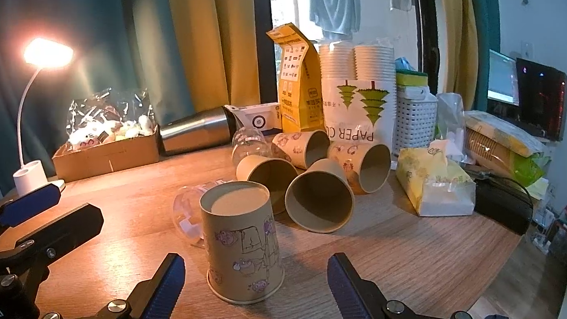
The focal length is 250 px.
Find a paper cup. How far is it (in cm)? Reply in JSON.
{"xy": [244, 272], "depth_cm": 18.4}
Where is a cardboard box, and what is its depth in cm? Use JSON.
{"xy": [138, 151], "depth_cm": 48.9}
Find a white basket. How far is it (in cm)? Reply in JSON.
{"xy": [414, 114], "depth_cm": 37.1}
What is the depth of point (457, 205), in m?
0.247
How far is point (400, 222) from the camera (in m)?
0.267
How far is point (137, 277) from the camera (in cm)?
22.5
